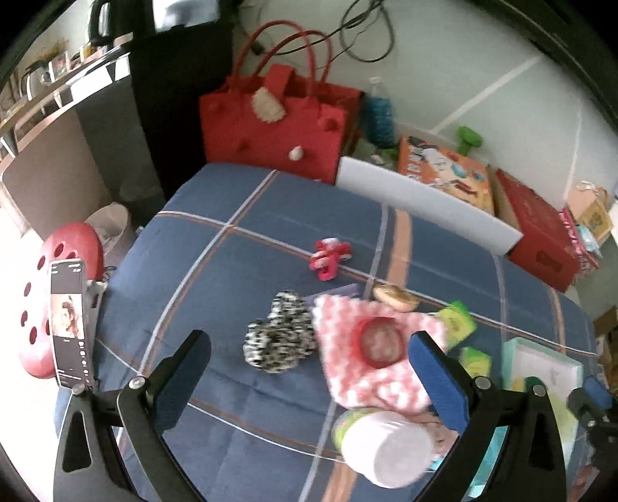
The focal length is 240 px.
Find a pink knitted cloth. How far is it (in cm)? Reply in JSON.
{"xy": [344, 376], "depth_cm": 21.0}
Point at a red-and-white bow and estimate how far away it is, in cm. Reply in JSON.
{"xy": [328, 256], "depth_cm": 27.6}
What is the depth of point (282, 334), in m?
0.219
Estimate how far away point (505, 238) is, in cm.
36.8
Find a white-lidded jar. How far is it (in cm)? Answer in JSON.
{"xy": [386, 450], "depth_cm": 11.2}
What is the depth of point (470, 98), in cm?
40.2
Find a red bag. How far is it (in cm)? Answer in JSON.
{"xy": [270, 127], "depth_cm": 38.8}
